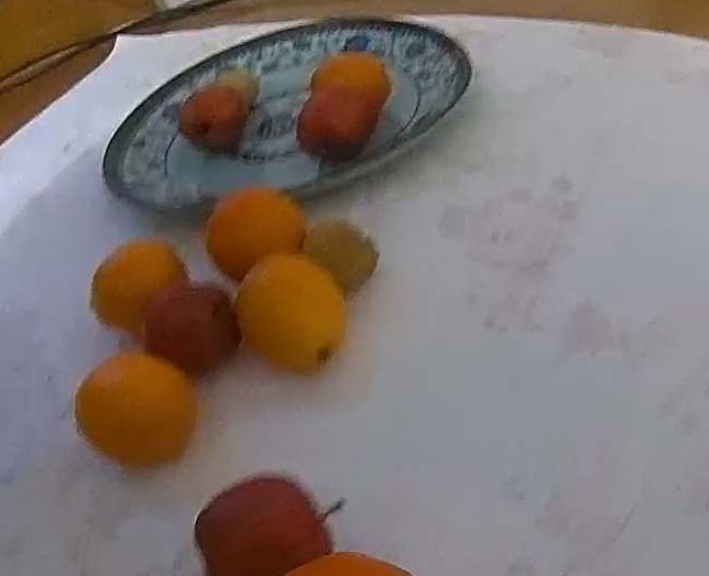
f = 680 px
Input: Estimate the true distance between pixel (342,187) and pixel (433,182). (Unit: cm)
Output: 3.7 centimetres.
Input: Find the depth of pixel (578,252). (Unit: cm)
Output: 22.3 centimetres.
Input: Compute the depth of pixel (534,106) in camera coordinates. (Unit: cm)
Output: 29.6 centimetres.
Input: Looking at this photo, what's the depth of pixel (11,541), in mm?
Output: 190 millimetres.
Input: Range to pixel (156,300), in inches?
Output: 8.4 inches.
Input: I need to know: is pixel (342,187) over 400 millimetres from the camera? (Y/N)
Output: N.
